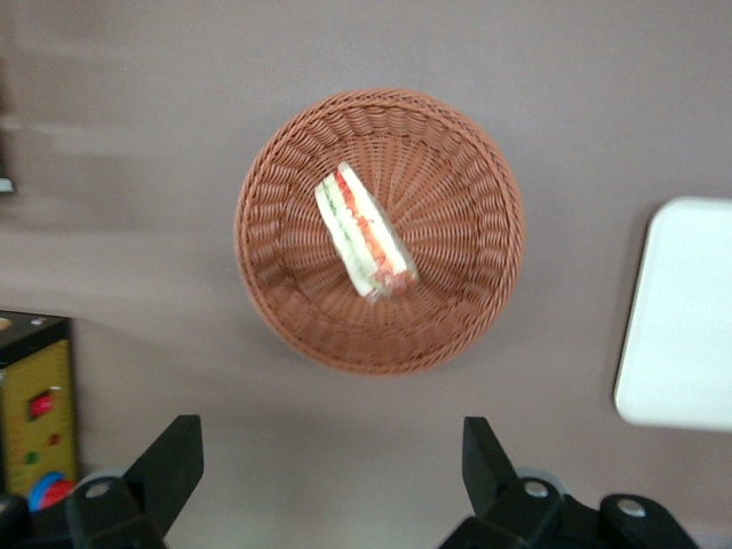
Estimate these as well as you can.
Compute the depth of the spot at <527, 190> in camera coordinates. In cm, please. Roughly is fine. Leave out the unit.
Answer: 49
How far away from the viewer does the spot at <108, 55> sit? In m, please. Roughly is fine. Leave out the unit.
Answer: 0.47
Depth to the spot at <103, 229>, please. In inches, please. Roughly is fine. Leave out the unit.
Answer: 20
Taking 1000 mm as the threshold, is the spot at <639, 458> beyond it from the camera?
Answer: no
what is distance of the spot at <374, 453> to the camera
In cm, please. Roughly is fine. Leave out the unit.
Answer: 57
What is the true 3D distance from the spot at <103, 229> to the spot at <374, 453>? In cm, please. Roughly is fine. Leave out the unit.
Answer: 43
